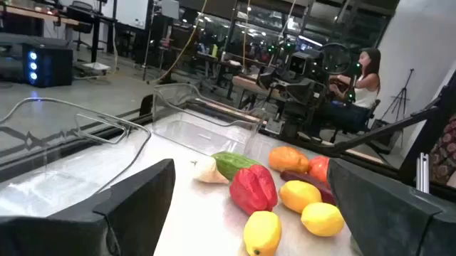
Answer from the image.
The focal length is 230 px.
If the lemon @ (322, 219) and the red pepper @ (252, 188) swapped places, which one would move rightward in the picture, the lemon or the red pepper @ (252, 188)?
the red pepper
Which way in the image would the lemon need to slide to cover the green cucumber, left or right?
left
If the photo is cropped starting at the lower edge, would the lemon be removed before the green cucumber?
yes
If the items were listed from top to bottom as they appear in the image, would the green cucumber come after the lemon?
no
